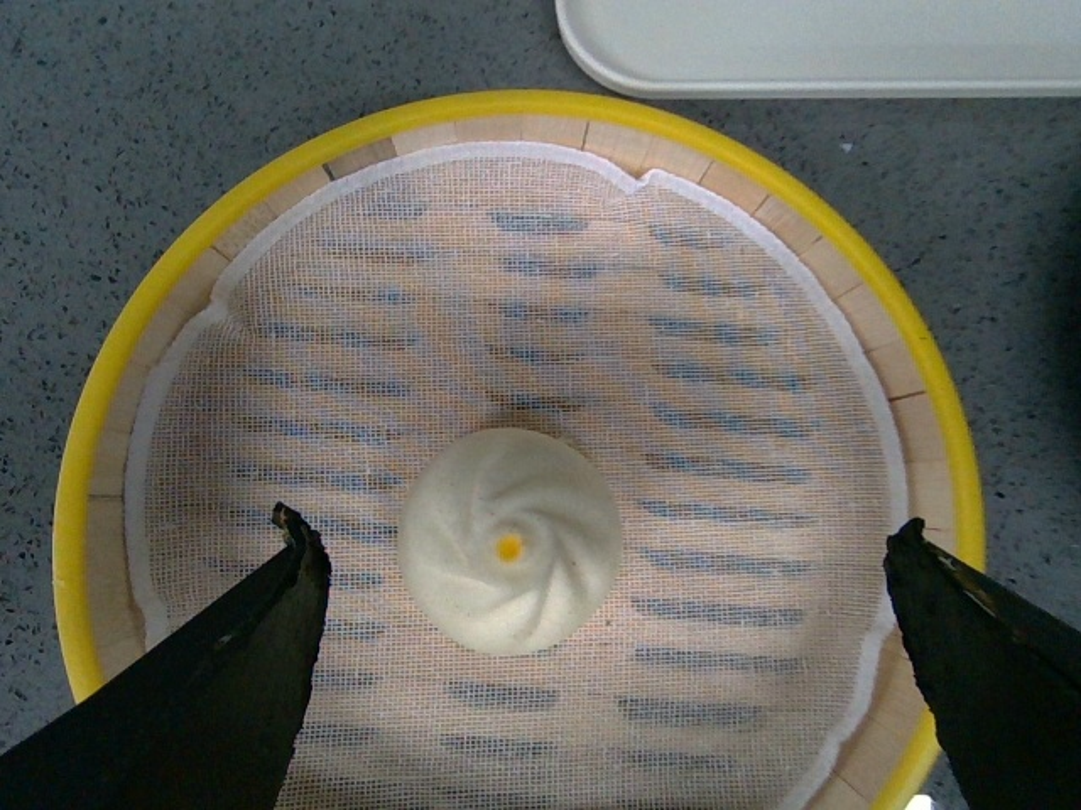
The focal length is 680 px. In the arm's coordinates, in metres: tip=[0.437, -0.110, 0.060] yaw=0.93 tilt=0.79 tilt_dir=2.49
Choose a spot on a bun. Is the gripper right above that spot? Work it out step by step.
Bun: at (509, 562)
Where the gripper would land: (576, 559)
Error right in the image ≈ -0.015 m
Error up in the image ≈ -0.001 m
Image right, in the arm's axes = (cos(yaw), sin(yaw)) = (cos(0.93), sin(0.93)) = (0.598, 0.802)
Image up, in the arm's axes = (-sin(yaw), cos(yaw)) = (-0.802, 0.598)
Move = error right · image right + error up · image up = -0.015 · (0.598, 0.802) + (-0.001) · (-0.802, 0.598) = (-0.008, -0.013) m
Goal = tip + move = (0.437, -0.110) + (-0.008, -0.013) = (0.429, -0.123) m
Distance to move = √((-0.008)² + (-0.013)²) = 0.015 m
Lined up (within 0.02 m)? 0.015 < 0.02, so yes
